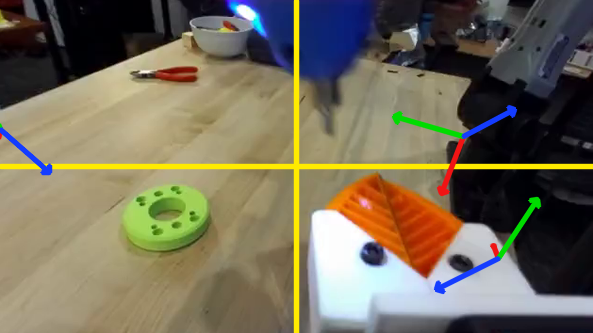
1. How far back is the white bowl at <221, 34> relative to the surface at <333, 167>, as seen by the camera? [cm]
around 28.9 cm
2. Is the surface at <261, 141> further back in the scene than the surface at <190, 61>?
no
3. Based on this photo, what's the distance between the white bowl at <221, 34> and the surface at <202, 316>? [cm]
around 66.1 cm
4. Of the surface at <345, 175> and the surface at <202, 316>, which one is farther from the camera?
the surface at <345, 175>
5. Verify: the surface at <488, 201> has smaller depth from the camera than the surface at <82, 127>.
yes
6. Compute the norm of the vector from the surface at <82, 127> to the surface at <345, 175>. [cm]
around 41.1 cm
